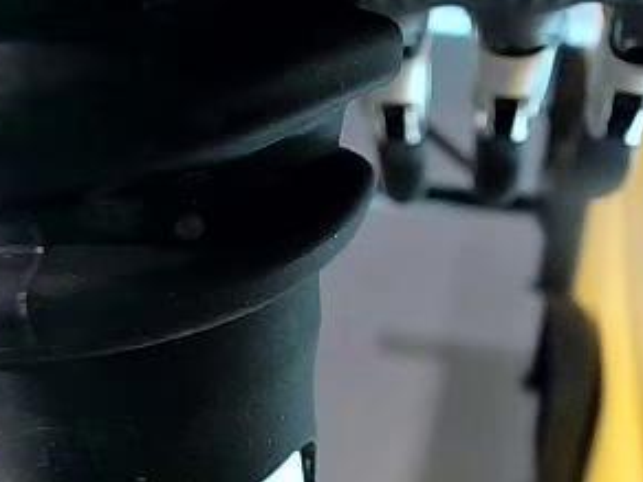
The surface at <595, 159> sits 15.3 centimetres from the camera.
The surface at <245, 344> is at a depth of 7.0 centimetres.
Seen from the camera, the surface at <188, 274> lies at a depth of 6.1 centimetres.
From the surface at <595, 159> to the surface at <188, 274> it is 12.2 centimetres.
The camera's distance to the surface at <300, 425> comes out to 8.1 centimetres.
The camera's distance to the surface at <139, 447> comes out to 7.1 centimetres.
